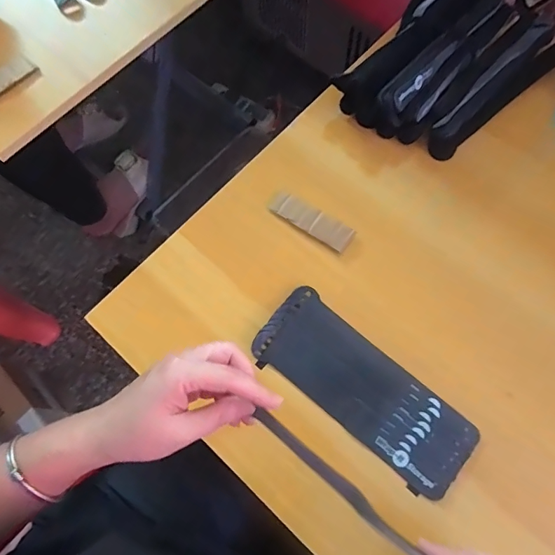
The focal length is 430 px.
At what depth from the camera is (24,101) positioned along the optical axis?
462mm

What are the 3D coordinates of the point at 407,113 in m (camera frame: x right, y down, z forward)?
(0.133, -0.167, 0.440)

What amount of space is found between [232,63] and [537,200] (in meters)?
0.963

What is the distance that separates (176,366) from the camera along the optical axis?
0.951 feet

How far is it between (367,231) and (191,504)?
321 millimetres

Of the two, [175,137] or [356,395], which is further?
[175,137]

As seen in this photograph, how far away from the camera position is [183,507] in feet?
1.367

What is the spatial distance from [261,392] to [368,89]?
0.327 metres

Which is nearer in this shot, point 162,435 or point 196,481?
point 162,435

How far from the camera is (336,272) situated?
42.0cm

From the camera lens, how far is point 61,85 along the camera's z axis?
469 mm

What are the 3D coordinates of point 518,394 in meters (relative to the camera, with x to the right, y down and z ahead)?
(0.217, 0.105, 0.386)

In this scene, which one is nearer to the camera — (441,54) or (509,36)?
(441,54)

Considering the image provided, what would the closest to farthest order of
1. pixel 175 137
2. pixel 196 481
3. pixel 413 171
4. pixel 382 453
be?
pixel 382 453
pixel 196 481
pixel 413 171
pixel 175 137

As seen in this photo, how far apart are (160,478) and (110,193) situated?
2.151 feet

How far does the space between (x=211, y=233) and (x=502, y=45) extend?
0.401 meters

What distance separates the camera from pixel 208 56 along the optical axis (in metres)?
1.110

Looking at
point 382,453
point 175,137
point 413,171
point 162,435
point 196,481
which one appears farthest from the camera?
point 175,137

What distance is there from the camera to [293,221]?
0.435 m

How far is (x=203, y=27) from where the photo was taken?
41.29 inches

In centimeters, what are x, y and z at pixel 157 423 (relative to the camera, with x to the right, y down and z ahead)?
(-8.1, 9.9, 29.1)

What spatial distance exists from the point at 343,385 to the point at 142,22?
0.459 m

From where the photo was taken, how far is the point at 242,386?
0.298 m
